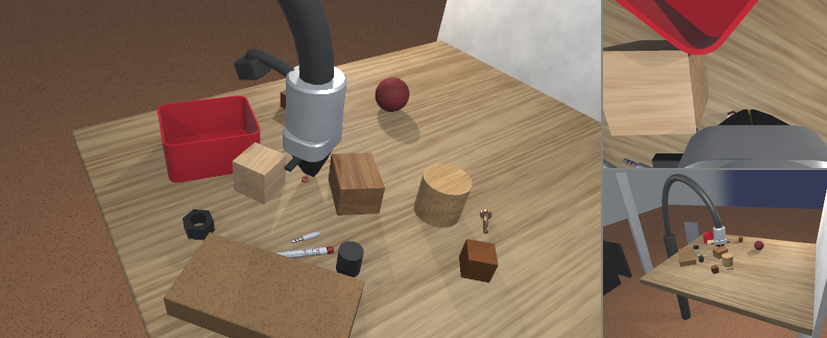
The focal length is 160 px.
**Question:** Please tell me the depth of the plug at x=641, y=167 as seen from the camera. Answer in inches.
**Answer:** 6.9

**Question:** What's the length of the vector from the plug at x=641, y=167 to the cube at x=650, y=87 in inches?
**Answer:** 4.7

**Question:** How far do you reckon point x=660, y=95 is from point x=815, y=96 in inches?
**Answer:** 4.9

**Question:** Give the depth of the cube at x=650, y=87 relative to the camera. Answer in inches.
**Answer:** 3.6

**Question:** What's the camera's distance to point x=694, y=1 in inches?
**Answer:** 4.5

